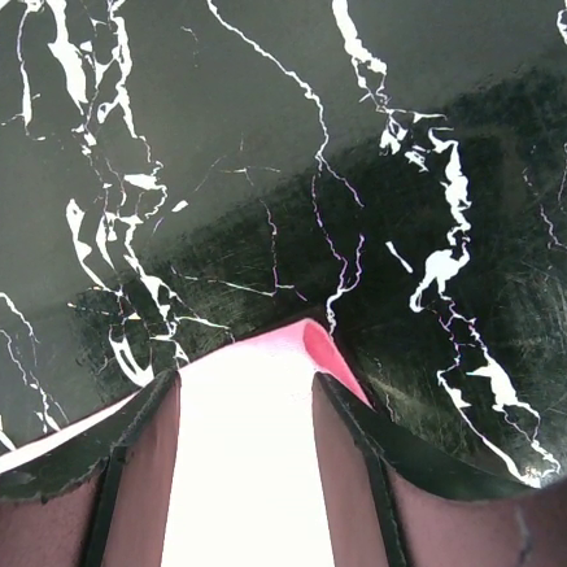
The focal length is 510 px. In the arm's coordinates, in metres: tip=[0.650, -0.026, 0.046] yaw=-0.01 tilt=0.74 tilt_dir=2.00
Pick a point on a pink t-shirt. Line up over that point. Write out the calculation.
Pink t-shirt: pixel (327, 350)
Going straight down, the gripper lands at: (273, 358)
Gap right in the picture: about 0.018 m
Gap up in the picture: about 0.004 m
Picture right, in the arm's axes = (cos(yaw), sin(yaw)) = (cos(-0.01), sin(-0.01)) = (1.000, -0.010)
Picture up, in the arm's axes = (-sin(yaw), cos(yaw)) = (0.010, 1.000)
Move = gap right * picture right + gap up * picture up = 0.018 * (1.000, -0.010) + 0.004 * (0.010, 1.000) = (0.018, 0.004) m
Target = tip + move = (0.650, -0.026) + (0.018, 0.004) = (0.668, -0.022) m
Distance to move = sqrt(0.018^2 + 0.004^2) = 0.018 m
Lined up to begin with (within 0.02 m)? 0.018 < 0.02, so yes
